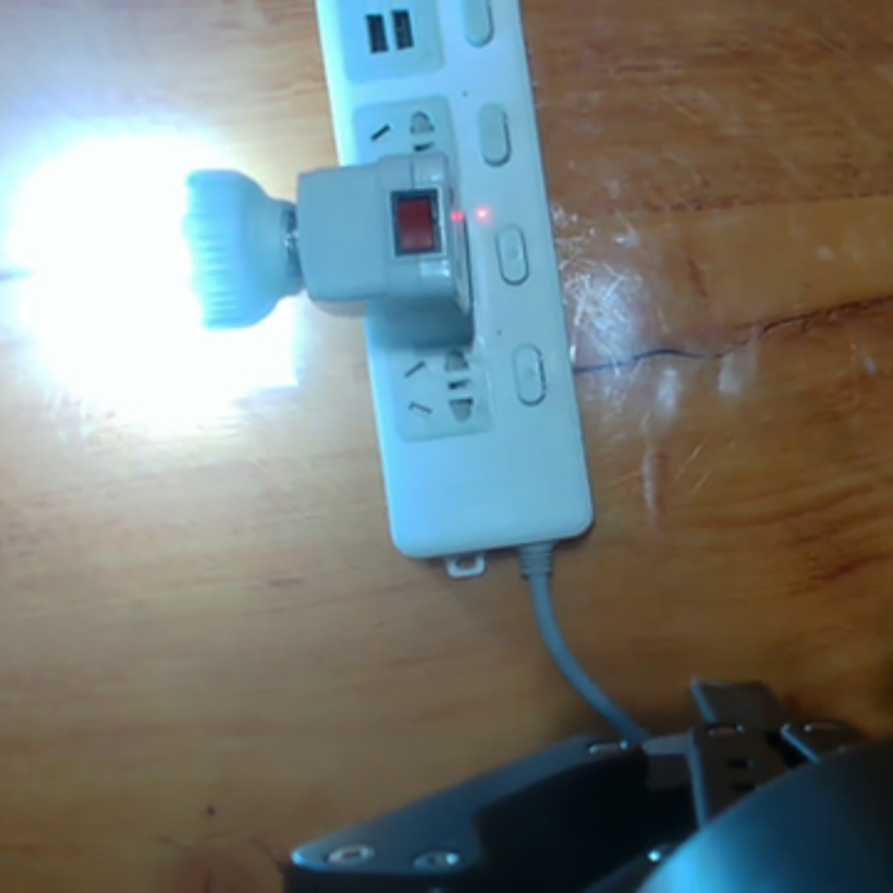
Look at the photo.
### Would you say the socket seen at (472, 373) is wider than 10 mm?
yes

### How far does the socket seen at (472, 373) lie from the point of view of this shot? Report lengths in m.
about 0.391 m

